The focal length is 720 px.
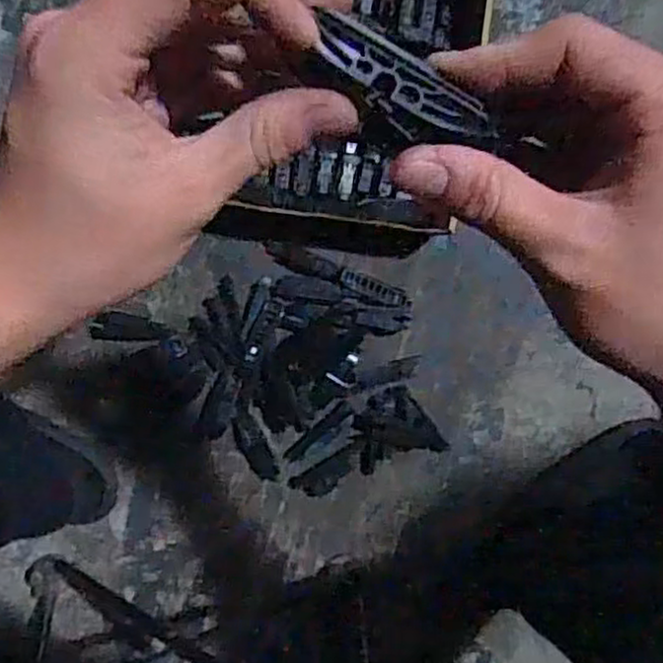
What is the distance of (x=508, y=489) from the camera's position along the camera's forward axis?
77.7 centimetres

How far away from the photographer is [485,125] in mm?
225

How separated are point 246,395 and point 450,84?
557mm

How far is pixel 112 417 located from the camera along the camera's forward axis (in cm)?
74.7

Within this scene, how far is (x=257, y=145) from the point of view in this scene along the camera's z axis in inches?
8.79

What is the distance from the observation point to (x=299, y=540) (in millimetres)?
776

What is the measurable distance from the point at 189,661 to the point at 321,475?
0.243 meters

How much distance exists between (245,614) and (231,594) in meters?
0.026

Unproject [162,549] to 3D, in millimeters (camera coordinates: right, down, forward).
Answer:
(-181, 232, 766)

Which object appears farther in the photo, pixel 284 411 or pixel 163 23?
pixel 284 411

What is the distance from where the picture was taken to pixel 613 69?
0.673 ft

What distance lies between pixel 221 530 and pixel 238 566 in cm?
4.3

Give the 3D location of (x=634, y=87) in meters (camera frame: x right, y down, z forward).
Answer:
(0.084, -0.068, 0.202)

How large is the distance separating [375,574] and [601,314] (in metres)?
0.637

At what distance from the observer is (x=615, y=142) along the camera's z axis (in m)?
0.208

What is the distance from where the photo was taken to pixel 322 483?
2.526ft

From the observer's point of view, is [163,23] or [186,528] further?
[186,528]

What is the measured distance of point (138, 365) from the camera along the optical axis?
0.744 m

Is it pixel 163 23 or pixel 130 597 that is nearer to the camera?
pixel 163 23

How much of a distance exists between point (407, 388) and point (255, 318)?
17.6 centimetres

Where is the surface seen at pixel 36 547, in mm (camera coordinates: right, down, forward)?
(-309, 225, 749)
